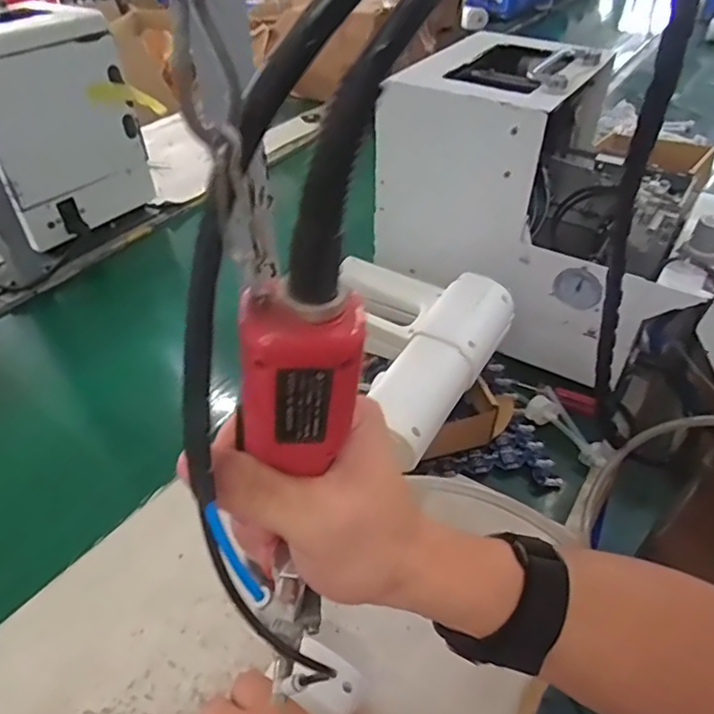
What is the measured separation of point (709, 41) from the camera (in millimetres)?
1886

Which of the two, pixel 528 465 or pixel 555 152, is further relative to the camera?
pixel 555 152

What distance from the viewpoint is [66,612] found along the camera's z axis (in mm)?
431

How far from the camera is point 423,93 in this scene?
0.529 m

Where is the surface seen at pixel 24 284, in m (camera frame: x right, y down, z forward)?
(-0.451, -0.098, 0.797)

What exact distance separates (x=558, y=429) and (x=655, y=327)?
6.26 inches

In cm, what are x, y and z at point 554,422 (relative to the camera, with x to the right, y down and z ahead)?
(20.2, 6.8, 58.4)

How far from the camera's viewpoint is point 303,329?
0.173 m

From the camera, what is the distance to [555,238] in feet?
1.972

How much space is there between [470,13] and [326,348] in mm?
1753

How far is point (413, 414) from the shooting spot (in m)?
0.451

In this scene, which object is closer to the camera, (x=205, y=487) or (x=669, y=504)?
(x=205, y=487)

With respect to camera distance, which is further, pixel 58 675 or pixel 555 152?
pixel 555 152

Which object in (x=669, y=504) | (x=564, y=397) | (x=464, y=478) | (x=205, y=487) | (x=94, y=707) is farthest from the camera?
(x=669, y=504)

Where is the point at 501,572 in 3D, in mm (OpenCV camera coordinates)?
(66, 99, 259)

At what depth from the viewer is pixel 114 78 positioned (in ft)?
2.736

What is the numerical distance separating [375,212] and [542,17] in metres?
2.106

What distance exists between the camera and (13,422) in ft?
3.070

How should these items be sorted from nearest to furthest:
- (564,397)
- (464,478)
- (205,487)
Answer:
1. (205,487)
2. (464,478)
3. (564,397)

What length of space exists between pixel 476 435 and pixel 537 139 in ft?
0.878

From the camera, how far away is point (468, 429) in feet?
1.767

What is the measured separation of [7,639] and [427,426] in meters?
0.348

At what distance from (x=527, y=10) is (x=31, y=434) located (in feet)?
7.169
